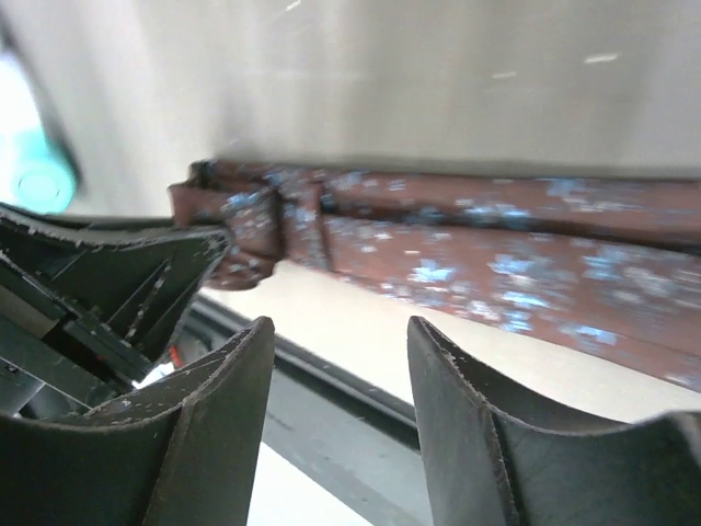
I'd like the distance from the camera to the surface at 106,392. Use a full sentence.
Seen from the camera, the surface at 106,392 lies at a depth of 16.9 centimeters.

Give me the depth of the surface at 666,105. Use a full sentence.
In camera coordinates, the surface at 666,105 has a depth of 12.7 centimeters.

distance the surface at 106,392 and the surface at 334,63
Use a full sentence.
Taking depth into account, the surface at 106,392 and the surface at 334,63 are 16.9 centimeters apart.

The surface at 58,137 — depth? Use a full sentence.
Seen from the camera, the surface at 58,137 lies at a depth of 42.0 centimeters.

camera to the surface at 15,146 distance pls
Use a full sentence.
Measured from the camera, the surface at 15,146 is 37.8 centimeters away.

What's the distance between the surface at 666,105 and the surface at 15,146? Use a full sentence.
In the real scene, the surface at 666,105 and the surface at 15,146 are separated by 47.0 centimeters, point to point.

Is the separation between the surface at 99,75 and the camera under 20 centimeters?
No

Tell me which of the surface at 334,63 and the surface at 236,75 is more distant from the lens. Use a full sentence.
Of the pair the surface at 334,63 and the surface at 236,75, the one farther out is the surface at 236,75.

